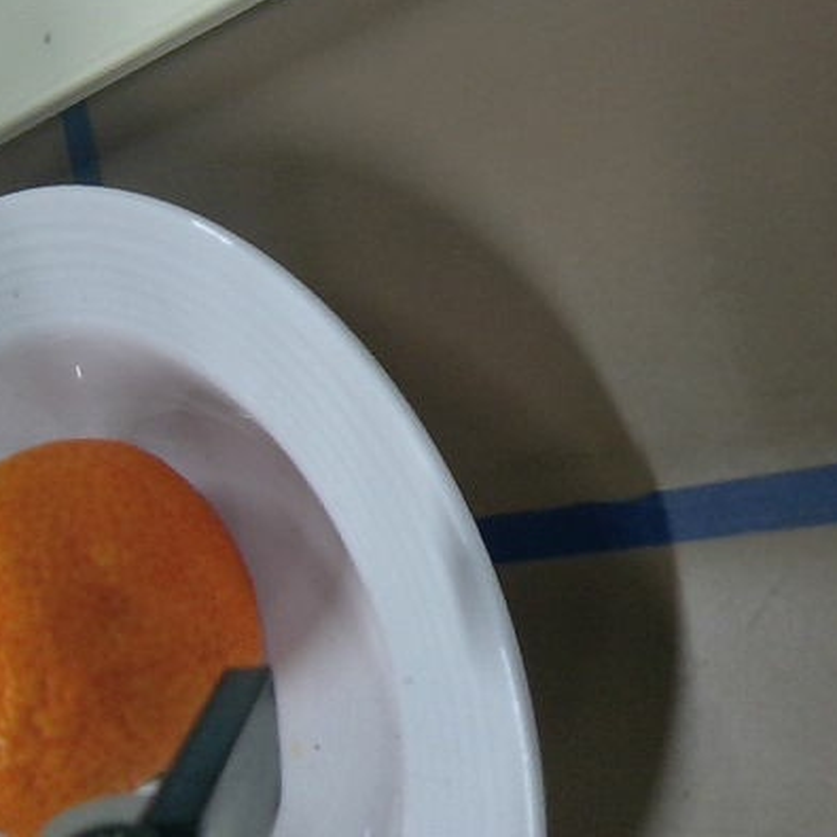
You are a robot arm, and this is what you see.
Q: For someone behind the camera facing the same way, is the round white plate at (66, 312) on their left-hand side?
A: yes
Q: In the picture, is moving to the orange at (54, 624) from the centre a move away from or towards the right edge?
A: away from
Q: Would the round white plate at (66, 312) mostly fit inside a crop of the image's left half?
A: yes
